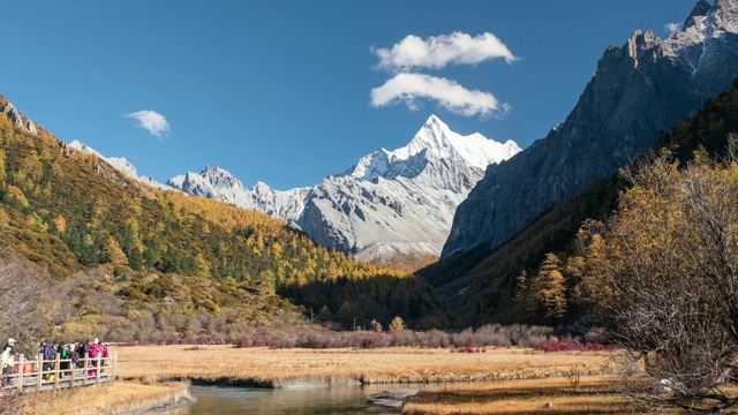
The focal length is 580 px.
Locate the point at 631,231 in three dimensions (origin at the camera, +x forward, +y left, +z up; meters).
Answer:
(28.58, -12.88, -1.16)

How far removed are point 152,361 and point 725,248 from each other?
7859 cm

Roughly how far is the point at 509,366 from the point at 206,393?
33.3 m

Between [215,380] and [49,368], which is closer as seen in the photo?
[49,368]

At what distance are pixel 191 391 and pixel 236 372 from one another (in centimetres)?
1086

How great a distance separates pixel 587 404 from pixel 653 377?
50.4 feet

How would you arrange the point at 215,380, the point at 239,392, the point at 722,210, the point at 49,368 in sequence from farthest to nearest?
the point at 215,380 > the point at 239,392 > the point at 49,368 > the point at 722,210

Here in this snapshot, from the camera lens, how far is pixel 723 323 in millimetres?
14820

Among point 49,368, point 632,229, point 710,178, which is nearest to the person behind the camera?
point 710,178

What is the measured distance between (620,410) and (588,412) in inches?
60.4

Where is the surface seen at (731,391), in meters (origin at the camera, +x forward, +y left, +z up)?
(26.77, -16.67, -8.46)

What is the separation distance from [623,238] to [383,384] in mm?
39303

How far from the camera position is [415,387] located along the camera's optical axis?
184 feet

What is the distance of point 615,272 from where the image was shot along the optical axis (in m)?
21.8

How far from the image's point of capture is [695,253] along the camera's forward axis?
15578 mm

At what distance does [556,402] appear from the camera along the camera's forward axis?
32688mm

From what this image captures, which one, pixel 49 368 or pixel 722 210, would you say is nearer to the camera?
pixel 722 210

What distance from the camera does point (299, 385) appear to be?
60125mm

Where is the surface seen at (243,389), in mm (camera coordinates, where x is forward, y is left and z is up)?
(57688, 12397, -17995)

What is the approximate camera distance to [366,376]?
63.1 m

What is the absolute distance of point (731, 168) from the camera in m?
25.7

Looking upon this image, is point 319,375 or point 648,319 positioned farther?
point 319,375

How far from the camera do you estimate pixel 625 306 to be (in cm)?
2400
